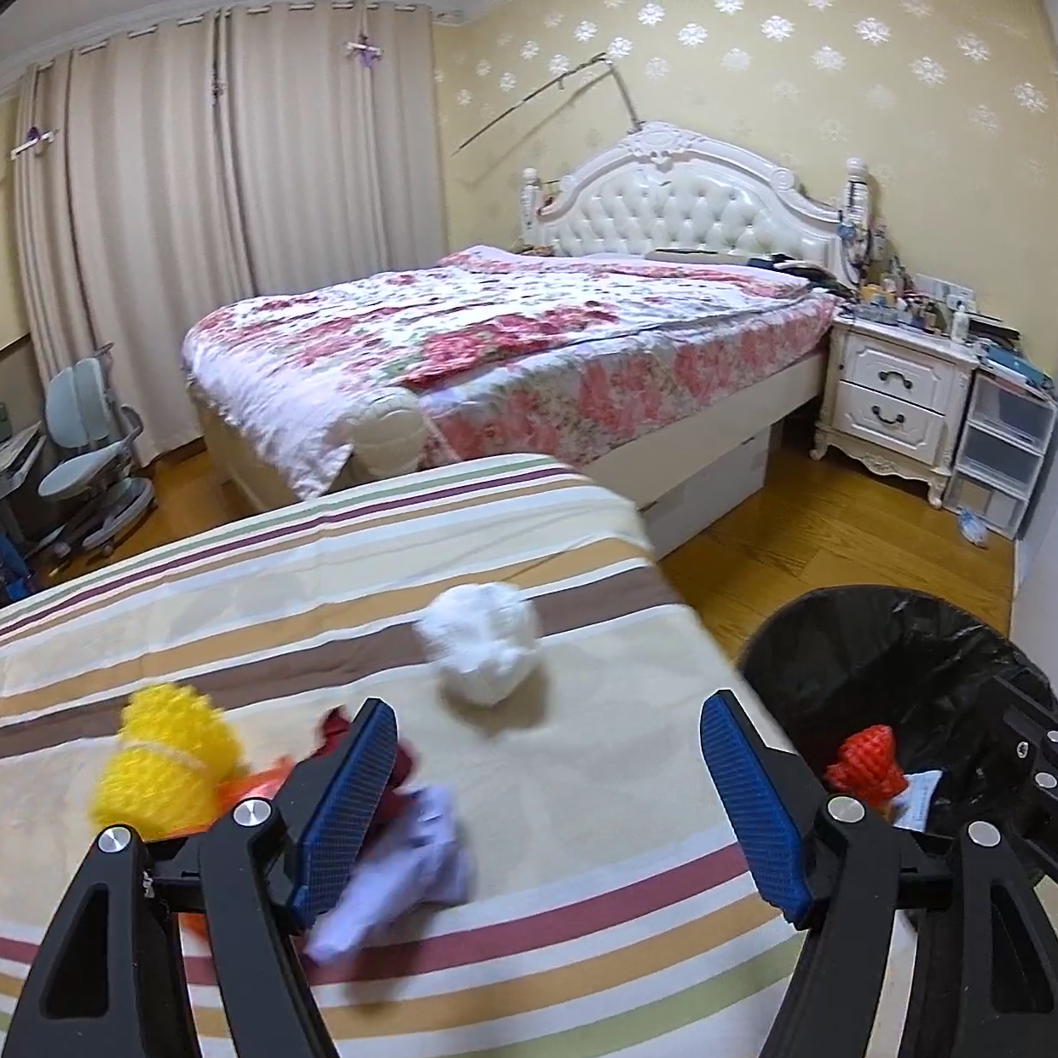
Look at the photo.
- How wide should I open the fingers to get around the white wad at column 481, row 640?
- Approximately 1.8 in.
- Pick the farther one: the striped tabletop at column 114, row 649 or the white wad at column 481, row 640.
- The striped tabletop.
